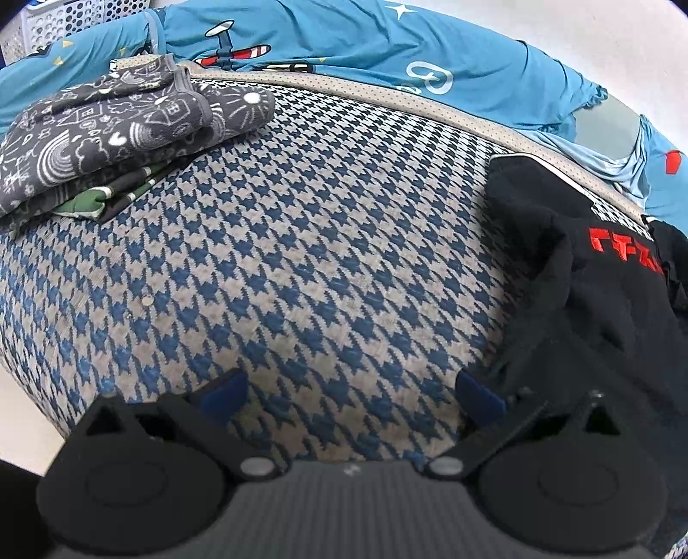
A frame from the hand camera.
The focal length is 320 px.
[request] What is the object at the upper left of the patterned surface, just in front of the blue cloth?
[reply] It is a folded dark grey fabric with white printed designs.
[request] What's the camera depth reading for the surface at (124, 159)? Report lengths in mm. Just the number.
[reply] 208
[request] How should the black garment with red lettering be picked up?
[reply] It should be grasped by a raised fold of the fabric and lifted gently.
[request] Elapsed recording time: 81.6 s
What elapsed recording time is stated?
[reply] 81.6 s
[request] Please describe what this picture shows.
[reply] A gripper with dark fingers faces a houndstooth-patterned padded surface on which folded and loose fabric items lie, with a printed blue cloth along the far edge.
